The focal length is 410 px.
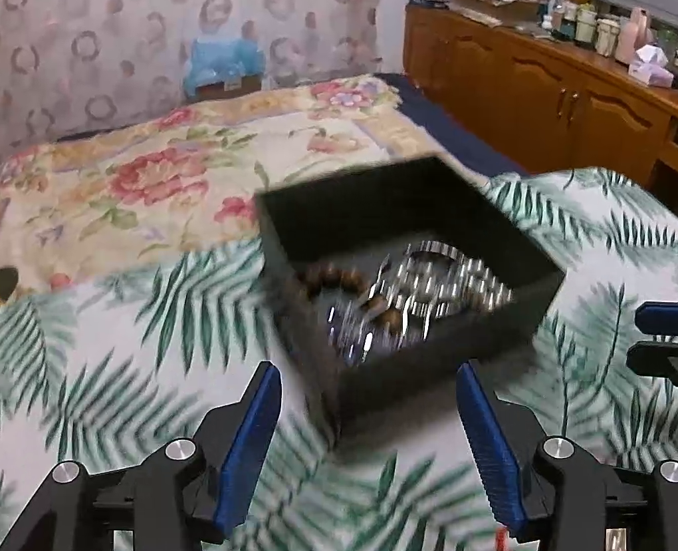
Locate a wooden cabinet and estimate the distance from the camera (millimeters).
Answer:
(570, 100), 1163 millimeters

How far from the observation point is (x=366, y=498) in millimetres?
165

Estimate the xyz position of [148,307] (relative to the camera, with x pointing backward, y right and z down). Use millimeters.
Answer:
(-244, -123, 21)

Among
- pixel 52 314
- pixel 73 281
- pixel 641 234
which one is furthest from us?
pixel 73 281

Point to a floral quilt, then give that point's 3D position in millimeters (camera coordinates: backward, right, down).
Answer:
[157, 174], at (-940, -460, -250)

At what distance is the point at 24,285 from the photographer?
624 millimetres

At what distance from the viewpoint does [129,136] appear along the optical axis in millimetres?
1107

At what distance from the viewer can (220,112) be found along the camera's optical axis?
3.861 feet

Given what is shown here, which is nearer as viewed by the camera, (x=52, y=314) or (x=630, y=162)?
(x=52, y=314)

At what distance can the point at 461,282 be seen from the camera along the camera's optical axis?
9.43 inches

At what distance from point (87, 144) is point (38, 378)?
45.70 inches

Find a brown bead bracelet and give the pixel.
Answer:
(332, 281)

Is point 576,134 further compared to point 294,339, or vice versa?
point 576,134

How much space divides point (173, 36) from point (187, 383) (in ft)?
6.26

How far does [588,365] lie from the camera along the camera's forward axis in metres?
0.21

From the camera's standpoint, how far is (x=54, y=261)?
2.263 feet

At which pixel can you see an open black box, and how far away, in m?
(425, 367), 0.179 m

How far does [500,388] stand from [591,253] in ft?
0.52

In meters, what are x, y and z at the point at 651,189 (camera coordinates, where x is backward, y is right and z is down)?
(-1.005, 0.989, -0.271)

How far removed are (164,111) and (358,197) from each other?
1891 mm

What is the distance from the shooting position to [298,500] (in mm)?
164
